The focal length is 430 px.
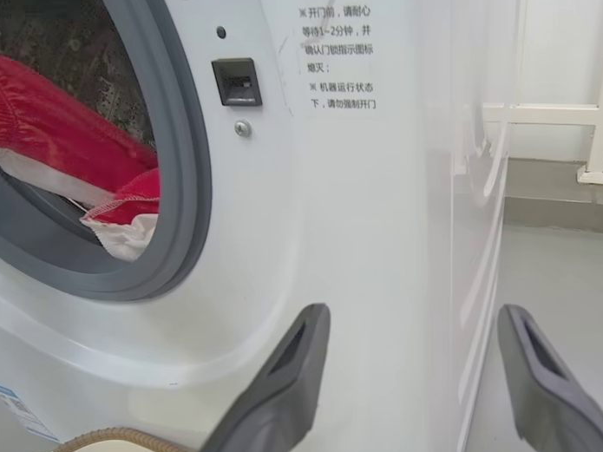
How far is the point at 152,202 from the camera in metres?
0.353

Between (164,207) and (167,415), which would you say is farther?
(167,415)

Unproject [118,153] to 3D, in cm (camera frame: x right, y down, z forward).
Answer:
(-13.3, -5.3, 35.1)

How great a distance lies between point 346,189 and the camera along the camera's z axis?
19.3 cm

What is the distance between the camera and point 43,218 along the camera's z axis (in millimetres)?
447

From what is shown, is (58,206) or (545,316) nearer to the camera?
(58,206)

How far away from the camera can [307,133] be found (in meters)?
0.188

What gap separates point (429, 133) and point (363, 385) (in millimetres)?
165

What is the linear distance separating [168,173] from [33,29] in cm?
42.9

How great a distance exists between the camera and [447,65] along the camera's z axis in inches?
6.97

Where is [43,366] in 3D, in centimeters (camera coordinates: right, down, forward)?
(-25.3, 14.1, 47.2)

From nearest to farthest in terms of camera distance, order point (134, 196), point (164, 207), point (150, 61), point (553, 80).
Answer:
point (150, 61), point (164, 207), point (134, 196), point (553, 80)

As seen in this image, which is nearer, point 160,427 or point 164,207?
point 164,207

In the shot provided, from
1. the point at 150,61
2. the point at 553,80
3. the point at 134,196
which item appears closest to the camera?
the point at 150,61

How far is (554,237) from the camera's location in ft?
2.747

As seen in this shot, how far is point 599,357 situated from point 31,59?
841 mm

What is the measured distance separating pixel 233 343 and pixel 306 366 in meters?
0.251

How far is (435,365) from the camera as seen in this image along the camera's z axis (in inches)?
9.25

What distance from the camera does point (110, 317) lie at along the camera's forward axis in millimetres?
398

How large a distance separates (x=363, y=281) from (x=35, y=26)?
0.553m

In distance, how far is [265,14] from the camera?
17.2 centimetres

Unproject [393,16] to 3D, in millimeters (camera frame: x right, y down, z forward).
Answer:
(32, -74, 148)
